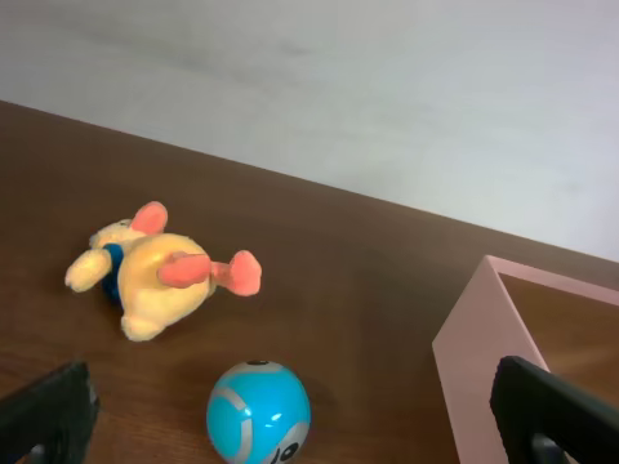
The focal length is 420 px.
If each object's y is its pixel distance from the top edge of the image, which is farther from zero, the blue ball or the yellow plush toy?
the blue ball
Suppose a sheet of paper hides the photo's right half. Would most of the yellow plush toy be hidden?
no
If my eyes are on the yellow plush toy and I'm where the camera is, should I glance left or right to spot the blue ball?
right
